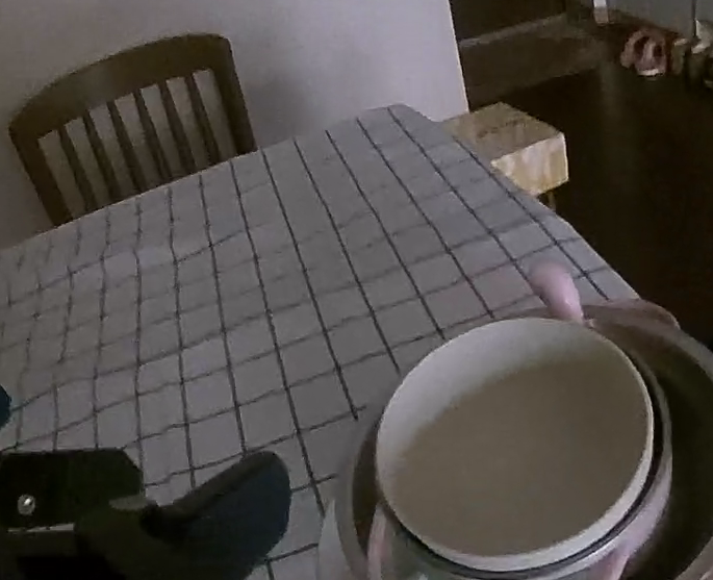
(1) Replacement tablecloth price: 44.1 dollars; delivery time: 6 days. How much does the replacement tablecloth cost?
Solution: The replacement tablecloth costs 44.1 dollars.
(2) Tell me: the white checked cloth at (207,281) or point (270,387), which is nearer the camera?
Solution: point (270,387)
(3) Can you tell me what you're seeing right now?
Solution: I see a table with a checked cloth, a pale round bowl nested with other containers at the lower right, a dark slatted chair behind the table, and part of a dark gripper at the lower left.
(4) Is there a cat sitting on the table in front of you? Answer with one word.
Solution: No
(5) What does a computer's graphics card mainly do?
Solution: A graphics card mainly renders images and video for display on a screen.
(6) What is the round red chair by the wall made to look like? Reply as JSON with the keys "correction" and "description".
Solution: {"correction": "The chair by the wall is not round and red.", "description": "It is dark brown with a curved top rail and vertical slats."}
